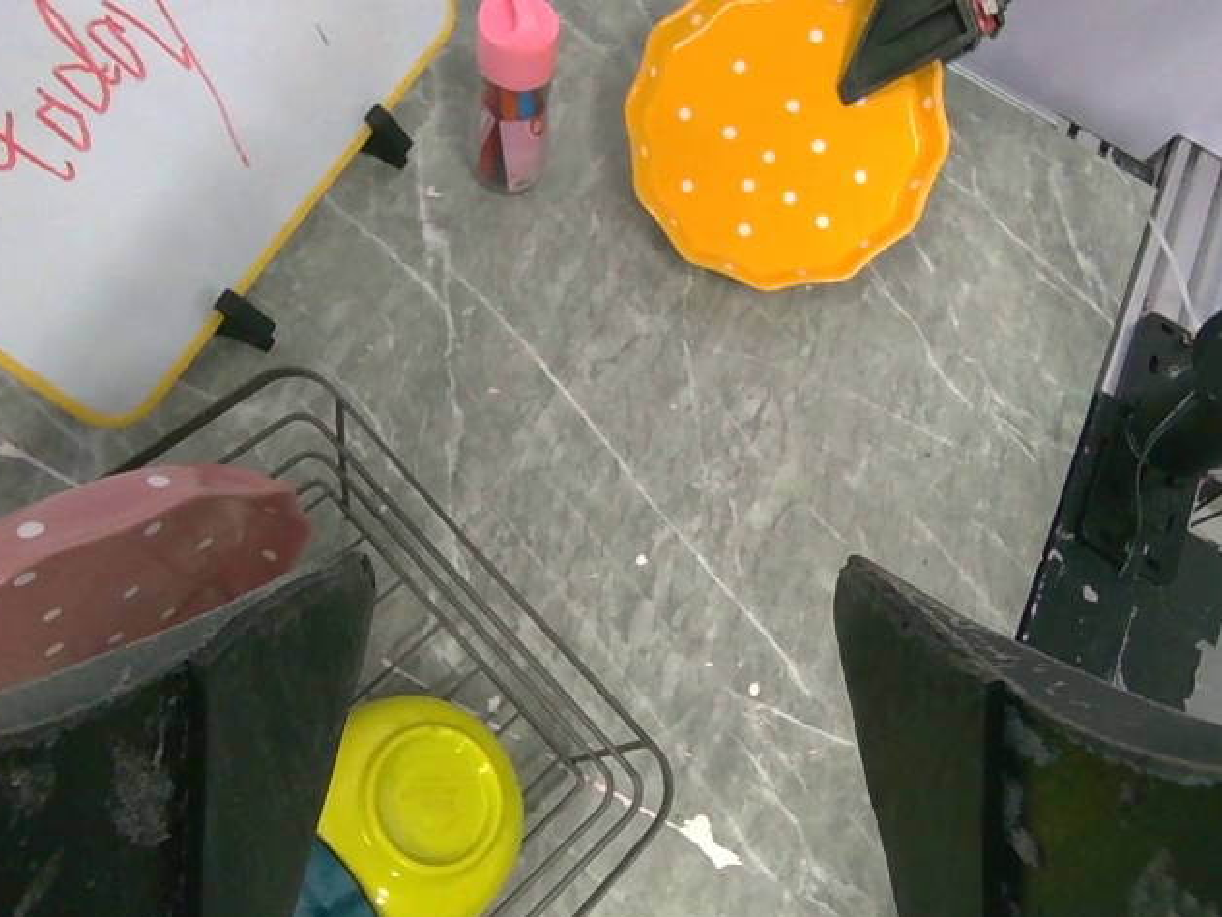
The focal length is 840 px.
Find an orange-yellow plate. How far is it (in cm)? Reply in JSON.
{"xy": [787, 175], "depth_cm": 52.1}
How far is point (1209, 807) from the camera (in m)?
0.052
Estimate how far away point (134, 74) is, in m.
0.391
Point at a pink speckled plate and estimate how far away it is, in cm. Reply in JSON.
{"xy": [155, 542], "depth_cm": 27.5}
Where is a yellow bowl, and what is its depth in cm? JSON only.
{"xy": [422, 807], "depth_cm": 32.9}
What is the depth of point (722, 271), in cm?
53.2
